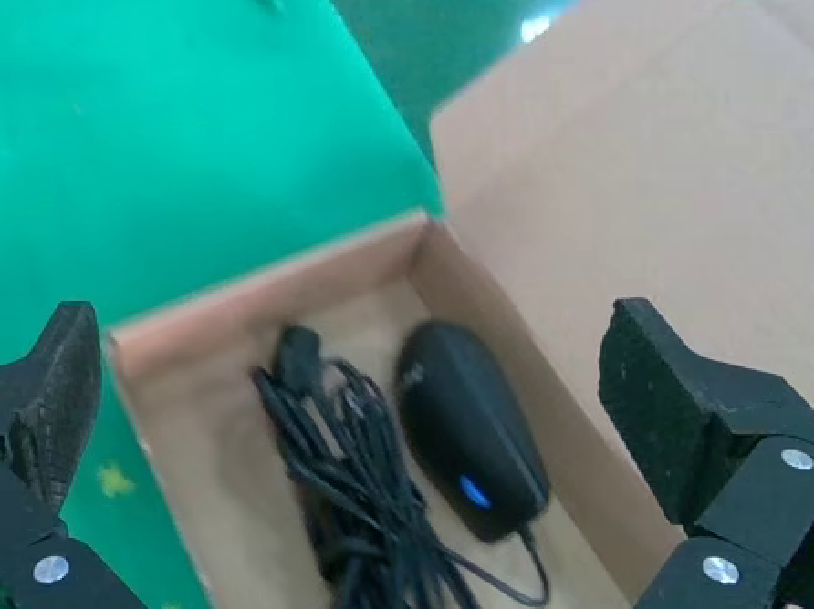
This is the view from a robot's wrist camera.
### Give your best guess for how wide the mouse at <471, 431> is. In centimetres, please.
About 5.2 cm across.

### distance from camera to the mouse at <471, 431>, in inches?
Depth: 13.9 in.

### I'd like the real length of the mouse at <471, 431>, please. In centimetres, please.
I'd put the mouse at <471, 431> at 10.2 cm.

